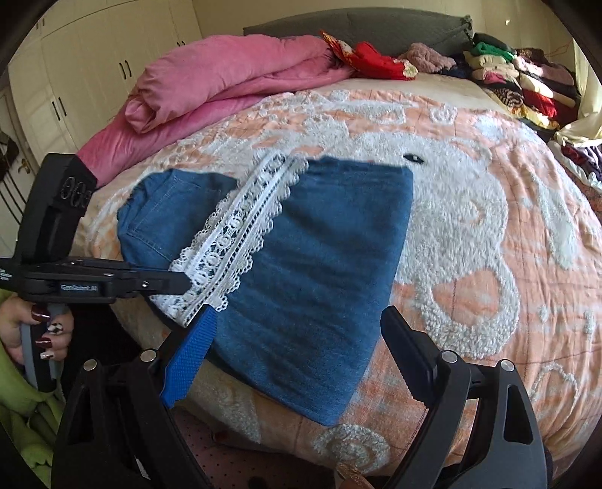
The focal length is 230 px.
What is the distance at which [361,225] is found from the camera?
0.593 ft

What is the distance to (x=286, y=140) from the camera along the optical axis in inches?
14.07

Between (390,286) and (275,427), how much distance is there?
0.140 metres

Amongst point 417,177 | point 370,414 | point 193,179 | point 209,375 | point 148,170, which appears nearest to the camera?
point 370,414

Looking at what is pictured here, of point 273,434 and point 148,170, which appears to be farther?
point 148,170

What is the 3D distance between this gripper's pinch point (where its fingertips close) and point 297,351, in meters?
0.033

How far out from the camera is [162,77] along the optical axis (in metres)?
0.407

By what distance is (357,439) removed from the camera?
4.50 inches

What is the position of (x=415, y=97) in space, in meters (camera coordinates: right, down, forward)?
(0.323, -0.413, 0.477)

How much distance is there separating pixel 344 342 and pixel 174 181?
267 mm

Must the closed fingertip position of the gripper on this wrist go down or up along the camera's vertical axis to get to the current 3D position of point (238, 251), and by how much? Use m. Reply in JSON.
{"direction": "up", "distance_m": 0.033}

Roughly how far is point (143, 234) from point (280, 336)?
0.631ft

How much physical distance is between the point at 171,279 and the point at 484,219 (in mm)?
289

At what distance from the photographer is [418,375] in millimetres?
67

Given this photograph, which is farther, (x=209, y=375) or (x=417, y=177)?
(x=417, y=177)

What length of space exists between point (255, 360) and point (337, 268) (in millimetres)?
86

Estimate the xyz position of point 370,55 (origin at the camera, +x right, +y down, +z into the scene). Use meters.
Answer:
(0.327, -0.872, 0.745)

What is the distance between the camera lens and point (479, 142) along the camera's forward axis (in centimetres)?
29.1

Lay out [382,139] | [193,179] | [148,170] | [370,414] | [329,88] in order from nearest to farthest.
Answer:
[370,414], [193,179], [382,139], [148,170], [329,88]

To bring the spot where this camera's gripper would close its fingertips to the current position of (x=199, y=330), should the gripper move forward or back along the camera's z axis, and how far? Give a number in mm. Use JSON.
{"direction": "back", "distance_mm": 38}

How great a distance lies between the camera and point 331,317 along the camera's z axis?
149 millimetres

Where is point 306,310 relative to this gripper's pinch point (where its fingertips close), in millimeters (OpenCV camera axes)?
(4, 7, 24)

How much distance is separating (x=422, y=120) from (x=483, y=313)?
1.300 ft

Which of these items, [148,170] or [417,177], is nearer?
[417,177]

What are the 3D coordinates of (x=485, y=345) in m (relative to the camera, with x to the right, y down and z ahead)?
(0.133, 0.070, 0.112)

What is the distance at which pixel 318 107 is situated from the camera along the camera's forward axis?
1.598 ft

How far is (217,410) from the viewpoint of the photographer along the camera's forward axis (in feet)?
0.523
